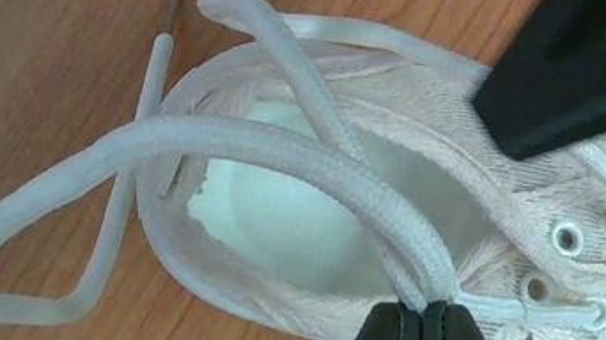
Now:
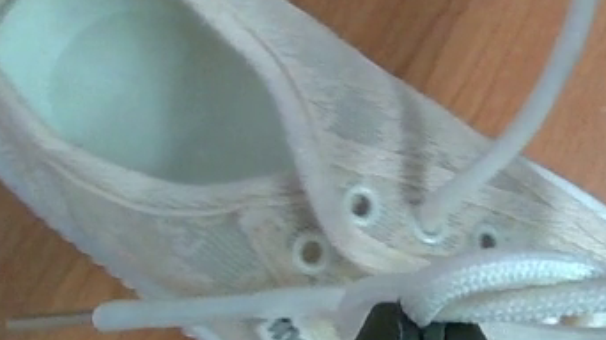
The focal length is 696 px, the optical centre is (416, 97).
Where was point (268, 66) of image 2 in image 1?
moved
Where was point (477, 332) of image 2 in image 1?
on the gripper
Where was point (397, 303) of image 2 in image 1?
on the gripper
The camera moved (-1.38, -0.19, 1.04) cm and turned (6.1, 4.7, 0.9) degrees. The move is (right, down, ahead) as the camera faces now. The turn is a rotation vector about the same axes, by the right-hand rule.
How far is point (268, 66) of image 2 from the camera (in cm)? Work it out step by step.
In image 1: it moved, so can't triangulate
Depth: about 14.1 cm
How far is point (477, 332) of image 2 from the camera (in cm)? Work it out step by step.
In image 1: it moves with the camera, so can't triangulate
Depth: about 8.0 cm
